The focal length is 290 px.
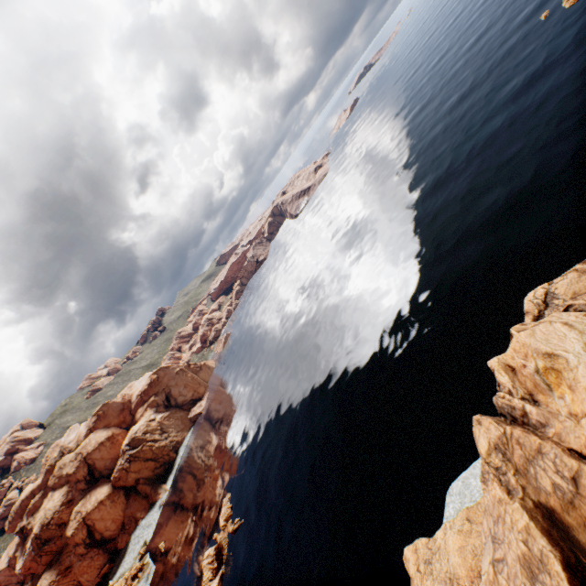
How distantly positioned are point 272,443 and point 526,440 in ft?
153

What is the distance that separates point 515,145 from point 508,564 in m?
50.1

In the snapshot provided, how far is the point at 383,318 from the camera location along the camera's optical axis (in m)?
45.2

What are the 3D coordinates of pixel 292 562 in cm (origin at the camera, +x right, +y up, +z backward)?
(-5, -3143, -3416)

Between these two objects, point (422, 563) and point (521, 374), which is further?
point (422, 563)

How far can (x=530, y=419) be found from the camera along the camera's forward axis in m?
12.3

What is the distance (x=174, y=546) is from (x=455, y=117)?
10808 cm

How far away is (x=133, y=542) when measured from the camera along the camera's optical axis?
78125 mm

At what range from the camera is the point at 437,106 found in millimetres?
74438

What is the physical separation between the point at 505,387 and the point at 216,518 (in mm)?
58640

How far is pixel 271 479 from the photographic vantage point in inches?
1821

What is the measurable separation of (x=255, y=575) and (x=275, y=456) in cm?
1449

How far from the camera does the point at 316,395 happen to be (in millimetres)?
48688

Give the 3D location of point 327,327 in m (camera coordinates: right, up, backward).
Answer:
(6.86, -6.86, -58.50)

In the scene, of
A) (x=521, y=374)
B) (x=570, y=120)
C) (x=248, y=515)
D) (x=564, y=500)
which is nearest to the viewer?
(x=564, y=500)

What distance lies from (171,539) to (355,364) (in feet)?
194

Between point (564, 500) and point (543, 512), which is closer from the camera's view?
point (564, 500)

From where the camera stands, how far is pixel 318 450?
4103 centimetres

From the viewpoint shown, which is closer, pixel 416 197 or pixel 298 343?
pixel 416 197

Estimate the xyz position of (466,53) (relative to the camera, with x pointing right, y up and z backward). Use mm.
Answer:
(46191, 63741, -78000)

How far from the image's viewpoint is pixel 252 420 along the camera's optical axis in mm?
63312

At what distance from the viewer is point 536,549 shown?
989cm

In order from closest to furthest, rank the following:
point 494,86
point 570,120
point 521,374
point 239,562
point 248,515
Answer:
point 521,374 < point 570,120 < point 239,562 < point 248,515 < point 494,86
